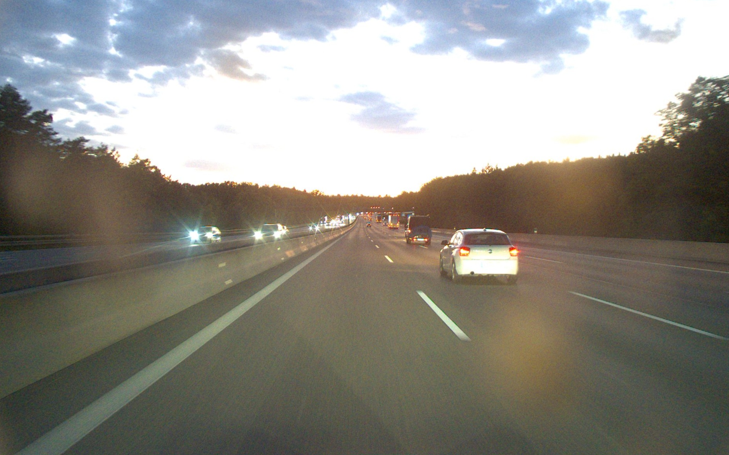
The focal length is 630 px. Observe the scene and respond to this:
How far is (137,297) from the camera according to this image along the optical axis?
929 centimetres

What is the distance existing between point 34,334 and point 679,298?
11.3 meters

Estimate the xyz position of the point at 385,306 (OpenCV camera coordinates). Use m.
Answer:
(0.40, 1.39, 11.56)

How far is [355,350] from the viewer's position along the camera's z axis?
24.7ft

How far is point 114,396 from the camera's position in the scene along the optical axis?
18.0 feet

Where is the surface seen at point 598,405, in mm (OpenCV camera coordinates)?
(1976, 1434, 5282)

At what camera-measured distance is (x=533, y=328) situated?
30.0 ft

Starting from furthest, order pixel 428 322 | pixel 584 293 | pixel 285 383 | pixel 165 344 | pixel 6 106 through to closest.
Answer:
pixel 6 106
pixel 584 293
pixel 428 322
pixel 165 344
pixel 285 383

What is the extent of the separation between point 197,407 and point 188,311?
5859 millimetres

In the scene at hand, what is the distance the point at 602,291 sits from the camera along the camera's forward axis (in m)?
14.2

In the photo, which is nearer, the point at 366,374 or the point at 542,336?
the point at 366,374

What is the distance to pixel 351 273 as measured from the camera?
759 inches

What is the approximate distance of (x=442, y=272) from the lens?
19.7 metres

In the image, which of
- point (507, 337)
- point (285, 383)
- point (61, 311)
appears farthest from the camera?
point (507, 337)

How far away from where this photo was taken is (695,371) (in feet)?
21.6

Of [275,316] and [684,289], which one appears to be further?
[684,289]

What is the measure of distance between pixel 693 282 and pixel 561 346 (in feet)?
34.7

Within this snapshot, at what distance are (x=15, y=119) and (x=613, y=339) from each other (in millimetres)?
85134

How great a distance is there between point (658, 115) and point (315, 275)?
190 ft

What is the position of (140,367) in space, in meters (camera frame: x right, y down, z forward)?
(-2.33, 1.40, 6.56)

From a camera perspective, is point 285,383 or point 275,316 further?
point 275,316

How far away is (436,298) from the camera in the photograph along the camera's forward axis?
1295 centimetres

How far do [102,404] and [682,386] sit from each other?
17.1 feet
